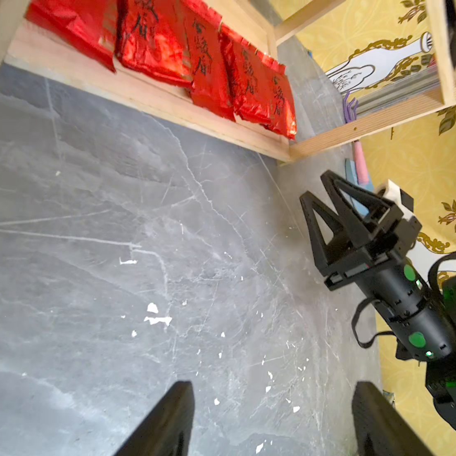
Does the red tea bag at (152, 52) appear on the right-hand side relative to the gripper? Yes or no?
Answer: No
Do I correct left or right to get aligned with the red packet at (210, 93)?
Answer: Left
Measure how far the red tea bag at (152, 52) sits above or below the gripper's centerline in the wrist view. (in centimetres)
Answer: 11.1 centimeters up
How far back from the lens is the red packet at (210, 93), in centimetres?
Answer: 24.9 centimeters
Project the fingertip-to-red tea bag at (152, 52) vector onto the approach axis: how long is it, in centimetres?
Answer: 17.6 centimeters
